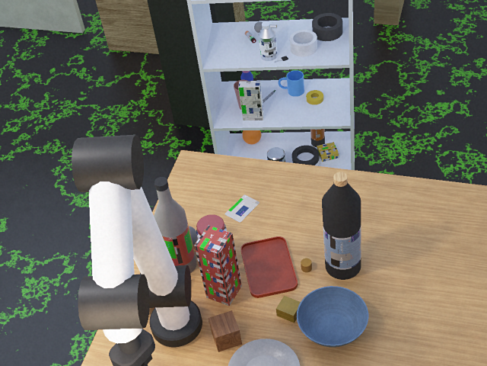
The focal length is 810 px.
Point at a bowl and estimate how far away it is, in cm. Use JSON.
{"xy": [332, 316], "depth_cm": 188.5}
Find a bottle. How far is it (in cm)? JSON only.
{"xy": [173, 226], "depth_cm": 189.0}
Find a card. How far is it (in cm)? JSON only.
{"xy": [242, 208], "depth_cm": 215.8}
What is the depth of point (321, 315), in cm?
188.9
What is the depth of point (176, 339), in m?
1.852
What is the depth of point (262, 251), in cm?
204.5
